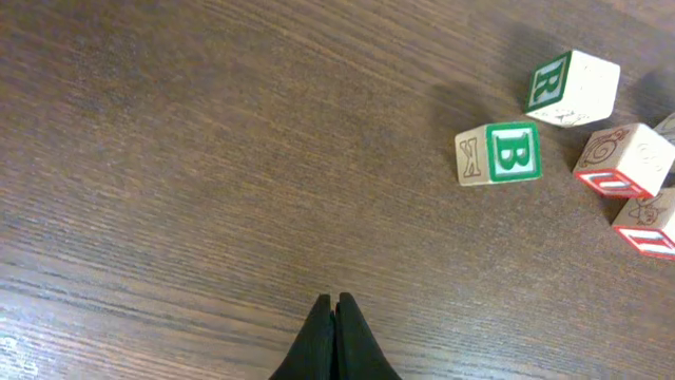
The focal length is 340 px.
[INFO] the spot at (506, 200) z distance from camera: 0.205 m
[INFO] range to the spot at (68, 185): 0.167 m
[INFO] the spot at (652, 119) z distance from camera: 0.225 m
